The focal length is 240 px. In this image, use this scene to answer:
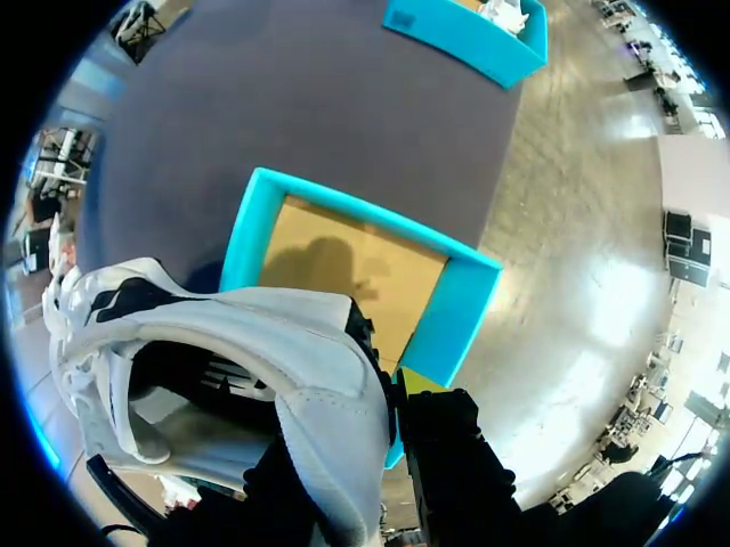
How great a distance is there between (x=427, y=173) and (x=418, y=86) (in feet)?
0.586

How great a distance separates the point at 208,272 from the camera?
33.4 cm

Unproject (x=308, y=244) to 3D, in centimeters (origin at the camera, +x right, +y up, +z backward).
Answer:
(-11.1, 5.5, -35.4)

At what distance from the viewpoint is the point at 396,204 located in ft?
1.208

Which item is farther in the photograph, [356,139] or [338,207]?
[356,139]

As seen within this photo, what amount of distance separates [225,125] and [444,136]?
1.259 ft

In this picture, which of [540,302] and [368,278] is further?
[540,302]

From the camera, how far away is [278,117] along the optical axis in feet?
0.986

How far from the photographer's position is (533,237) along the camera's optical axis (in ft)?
4.385

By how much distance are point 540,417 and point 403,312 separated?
2.677 metres

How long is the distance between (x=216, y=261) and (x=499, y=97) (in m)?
0.632

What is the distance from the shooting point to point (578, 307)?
5.228 feet

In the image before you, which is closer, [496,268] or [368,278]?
[496,268]

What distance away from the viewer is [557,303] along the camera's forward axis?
151.4 cm

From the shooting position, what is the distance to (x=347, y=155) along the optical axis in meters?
0.337

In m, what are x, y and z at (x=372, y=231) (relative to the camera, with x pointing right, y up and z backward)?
(-0.013, 0.075, -0.367)

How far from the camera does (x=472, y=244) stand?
0.407m

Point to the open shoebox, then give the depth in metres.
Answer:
[462, 309], 0.315 metres

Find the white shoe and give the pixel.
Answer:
(264, 354)
